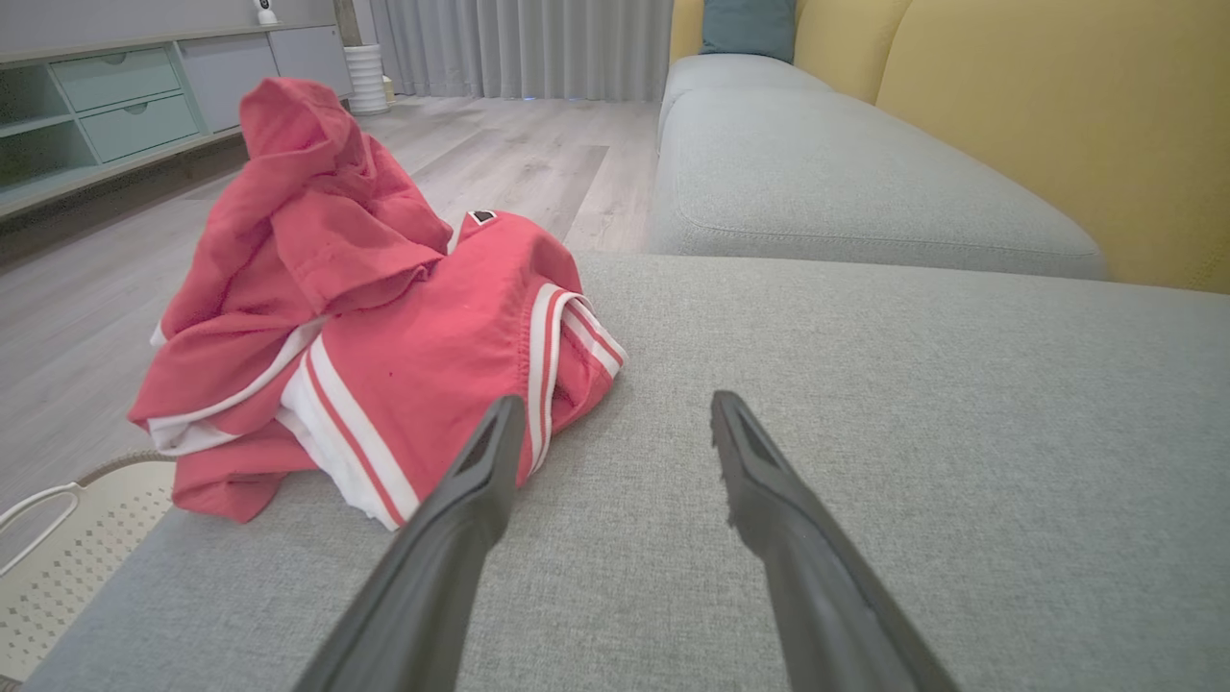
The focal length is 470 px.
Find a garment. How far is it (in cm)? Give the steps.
Location: (384, 328)
Opposite edges: (188, 272), (575, 419)
Size in pixels = √((575 - 188)² + (419 - 272)²) = 414 px
Actual size ≈ 17.4 cm
Depth = focal length · actual size / size in pixels = 470 · 17.4 / 414 = 19.8 cm
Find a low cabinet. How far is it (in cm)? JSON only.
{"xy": [105, 105], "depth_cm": 138.0}
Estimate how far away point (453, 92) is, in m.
3.43
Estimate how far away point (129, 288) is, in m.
1.12
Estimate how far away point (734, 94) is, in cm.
119.1
